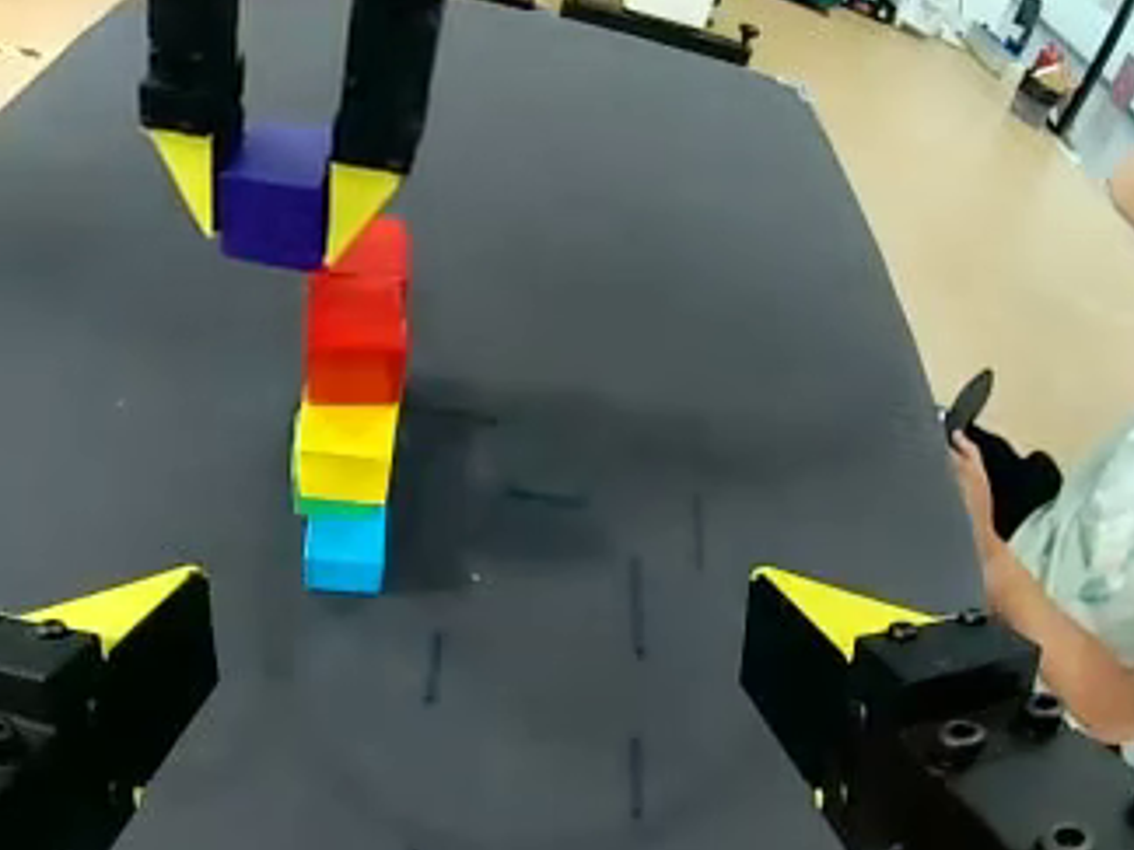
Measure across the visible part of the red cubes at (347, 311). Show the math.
Physical size ≈ 2.9 cm
Opposite edges: (309, 311), (404, 311)
Size in pixels = 404 - 309 = 95 px
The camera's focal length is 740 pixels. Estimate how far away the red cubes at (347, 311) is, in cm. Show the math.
Distance from the camera = focal length × physical size / size in pixels = 740 × 2.9 / 95 = 22.6 cm
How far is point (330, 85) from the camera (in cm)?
52.8
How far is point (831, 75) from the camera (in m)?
2.630
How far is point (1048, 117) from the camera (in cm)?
296.0
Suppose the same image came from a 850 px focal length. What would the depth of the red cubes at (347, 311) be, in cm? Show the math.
Distance from the camera = focal length × physical size / size in pixels = 850 × 2.9 / 95 = 25.9 cm
